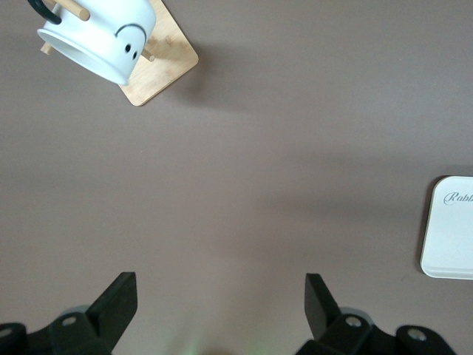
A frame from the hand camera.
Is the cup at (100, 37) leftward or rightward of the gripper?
Left
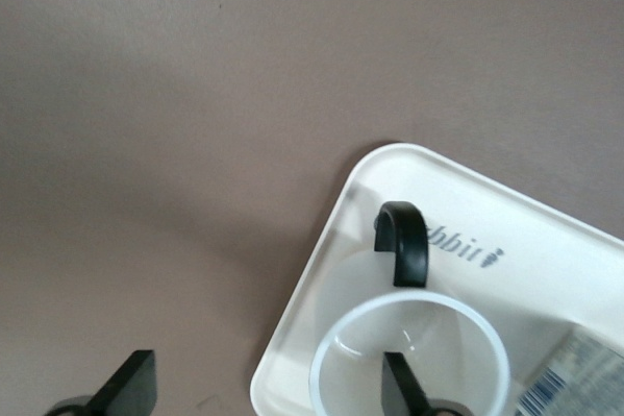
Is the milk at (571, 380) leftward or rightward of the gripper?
Right
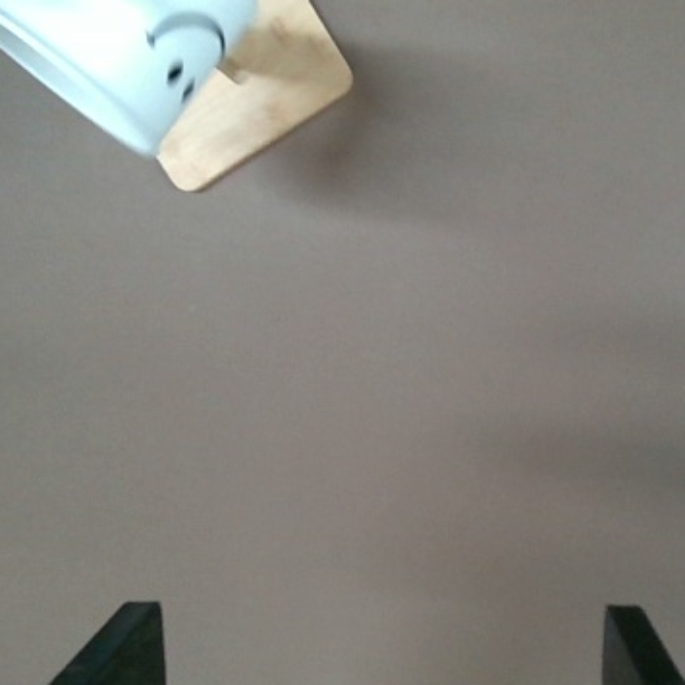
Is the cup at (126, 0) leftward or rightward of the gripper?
Left
